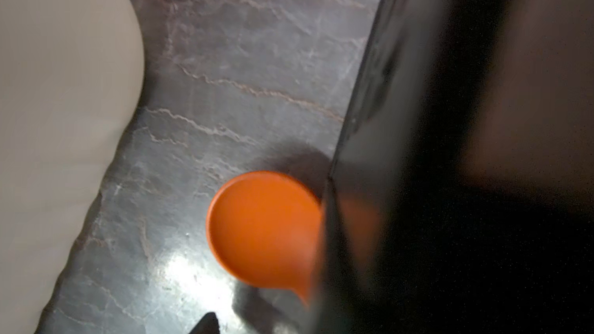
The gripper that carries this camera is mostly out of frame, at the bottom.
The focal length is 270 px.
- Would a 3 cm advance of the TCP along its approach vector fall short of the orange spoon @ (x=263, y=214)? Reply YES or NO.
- NO.
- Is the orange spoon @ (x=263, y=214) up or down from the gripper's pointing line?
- Up.
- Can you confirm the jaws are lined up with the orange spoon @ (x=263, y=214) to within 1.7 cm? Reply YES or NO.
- NO.
